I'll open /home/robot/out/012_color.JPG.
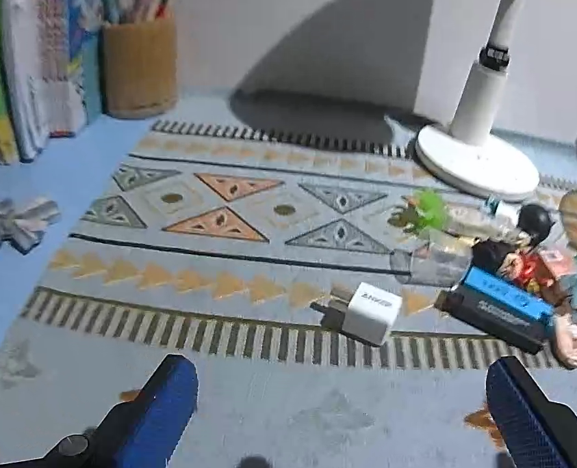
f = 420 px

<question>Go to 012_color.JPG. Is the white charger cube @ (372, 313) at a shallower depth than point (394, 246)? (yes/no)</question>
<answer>yes</answer>
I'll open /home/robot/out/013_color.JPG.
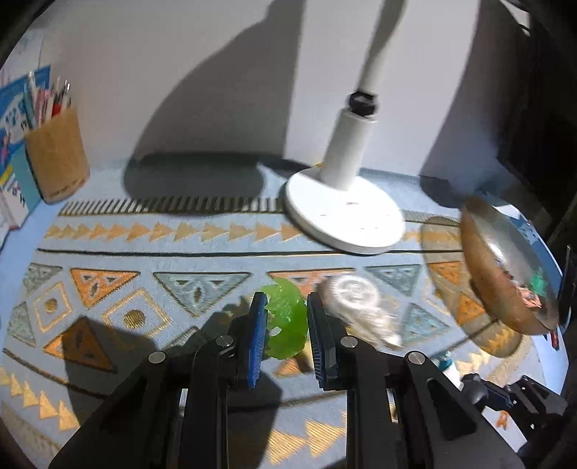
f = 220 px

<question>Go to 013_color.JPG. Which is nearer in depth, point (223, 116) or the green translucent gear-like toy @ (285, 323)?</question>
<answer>the green translucent gear-like toy @ (285, 323)</answer>
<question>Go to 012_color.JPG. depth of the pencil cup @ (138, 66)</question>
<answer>44.1 cm</answer>
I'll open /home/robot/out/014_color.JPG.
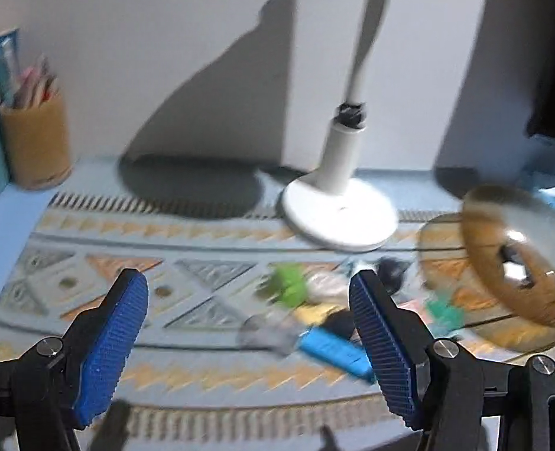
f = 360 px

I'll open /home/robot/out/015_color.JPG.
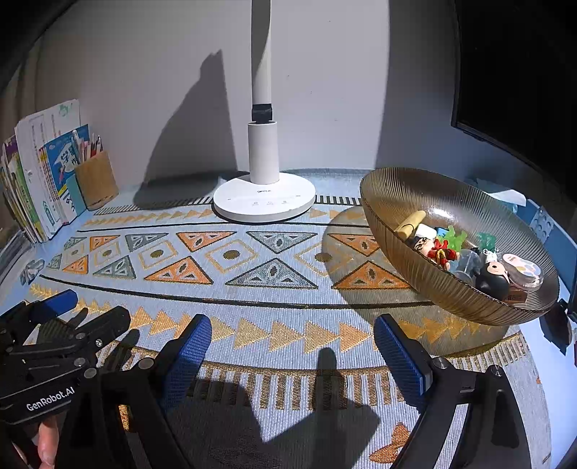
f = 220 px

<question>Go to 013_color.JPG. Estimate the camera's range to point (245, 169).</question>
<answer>29.8 cm</answer>
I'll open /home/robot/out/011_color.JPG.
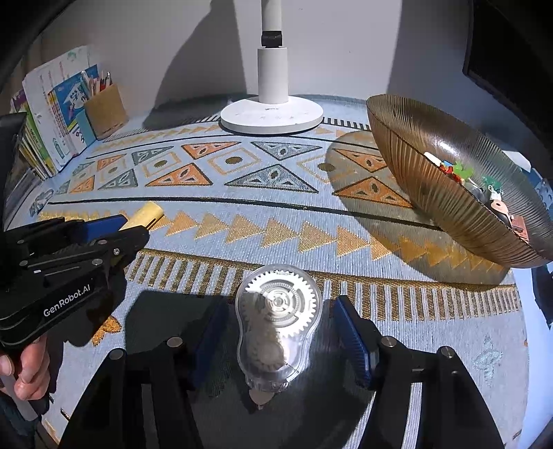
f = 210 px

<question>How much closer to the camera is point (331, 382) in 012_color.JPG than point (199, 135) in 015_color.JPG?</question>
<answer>12.3 cm</answer>
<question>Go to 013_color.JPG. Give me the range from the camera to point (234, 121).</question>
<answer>26.9 cm</answer>
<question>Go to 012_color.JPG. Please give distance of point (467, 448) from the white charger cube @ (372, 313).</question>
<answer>10.0 cm</answer>
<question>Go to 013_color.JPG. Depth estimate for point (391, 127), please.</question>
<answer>30.1 cm</answer>
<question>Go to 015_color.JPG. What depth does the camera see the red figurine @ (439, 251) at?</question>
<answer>17.3 cm</answer>
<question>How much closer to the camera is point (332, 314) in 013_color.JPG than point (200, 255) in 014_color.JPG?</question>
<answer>23.4 cm</answer>
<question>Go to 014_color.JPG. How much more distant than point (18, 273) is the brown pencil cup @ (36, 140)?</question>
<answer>6.9 cm</answer>
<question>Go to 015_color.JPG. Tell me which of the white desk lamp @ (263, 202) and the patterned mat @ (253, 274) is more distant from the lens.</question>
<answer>the white desk lamp</answer>
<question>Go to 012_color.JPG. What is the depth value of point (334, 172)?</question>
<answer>41.5 cm</answer>
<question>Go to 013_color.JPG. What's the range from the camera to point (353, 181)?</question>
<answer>27.8 cm</answer>
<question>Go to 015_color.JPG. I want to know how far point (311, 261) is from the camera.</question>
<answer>22.8 cm</answer>
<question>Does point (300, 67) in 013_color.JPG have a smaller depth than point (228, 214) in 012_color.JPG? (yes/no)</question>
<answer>yes</answer>
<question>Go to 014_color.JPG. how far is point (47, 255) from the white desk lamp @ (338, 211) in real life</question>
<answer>35.5 cm</answer>
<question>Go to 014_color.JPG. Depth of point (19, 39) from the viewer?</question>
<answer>35.0 cm</answer>
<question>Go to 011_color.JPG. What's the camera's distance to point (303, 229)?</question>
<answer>15.7 cm</answer>
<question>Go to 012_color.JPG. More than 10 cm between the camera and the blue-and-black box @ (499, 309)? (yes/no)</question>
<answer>yes</answer>
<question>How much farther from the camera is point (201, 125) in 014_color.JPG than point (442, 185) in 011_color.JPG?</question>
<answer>39.1 cm</answer>
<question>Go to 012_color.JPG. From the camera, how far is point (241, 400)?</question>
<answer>22.0 cm</answer>
